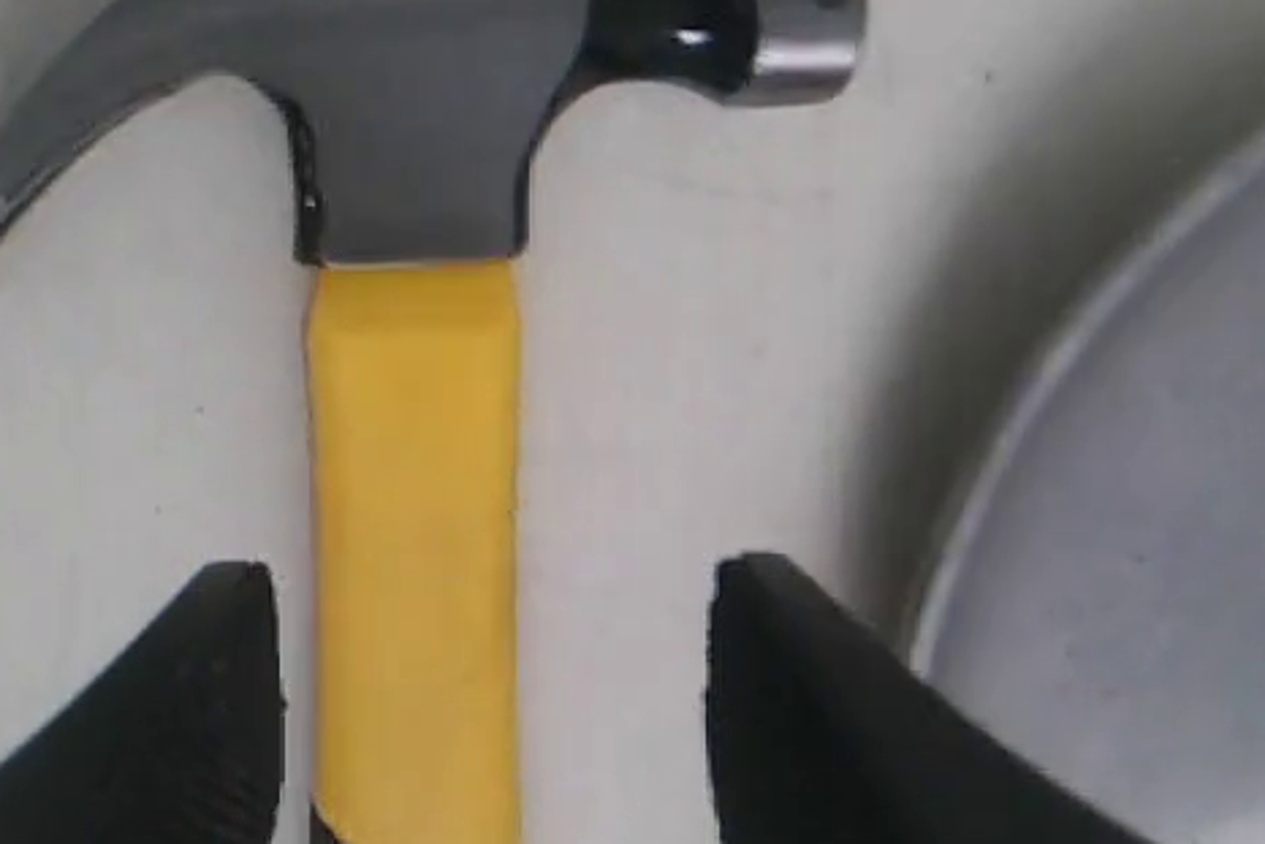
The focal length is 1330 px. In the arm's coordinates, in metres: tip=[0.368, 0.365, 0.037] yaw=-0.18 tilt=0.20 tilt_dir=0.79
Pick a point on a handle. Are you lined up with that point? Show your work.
Handle: at (416, 831)
Spot straight below the gripper: (458, 527)
Gap right in the image ≈ -0.004 m
Gap up in the image ≈ -0.037 m
Image right, in the arm's axes = (cos(yaw), sin(yaw)) = (cos(-0.18), sin(-0.18)) = (0.984, -0.179)
Image up, in the arm's axes = (-sin(yaw), cos(yaw)) = (0.179, 0.984)
Move = gap right * image right + gap up * image up = -0.004 * (0.984, -0.179) + (-0.037) * (0.179, 0.984) = (-0.011, -0.036) m
Target = tip + move = (0.368, 0.365) + (-0.011, -0.036) = (0.357, 0.329) m
Length of the move = sqrt((-0.011)^2 + (-0.036)^2) = 0.038 m
Lined up (within 0.02 m)? 0.038 >= 0.02, so no
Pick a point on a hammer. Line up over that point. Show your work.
Hammer: at (416, 36)
Spot straight below the gripper: (458, 527)
Gap right in the image ≈ -0.006 m
Gap up in the image ≈ 0.055 m
Image right, in the arm's axes = (cos(yaw), sin(yaw)) = (cos(-0.18), sin(-0.18)) = (0.984, -0.179)
Image up, in the arm's axes = (-sin(yaw), cos(yaw)) = (0.179, 0.984)
Move = gap right * image right + gap up * image up = -0.006 * (0.984, -0.179) + 0.055 * (0.179, 0.984) = (0.004, 0.055) m
Target = tip + move = (0.368, 0.365) + (0.004, 0.055) = (0.372, 0.420) m
Length of the move = sqrt(0.004^2 + 0.055^2) = 0.055 m
Lined up before moving (within 0.02 m)? 0.055 >= 0.02, so no
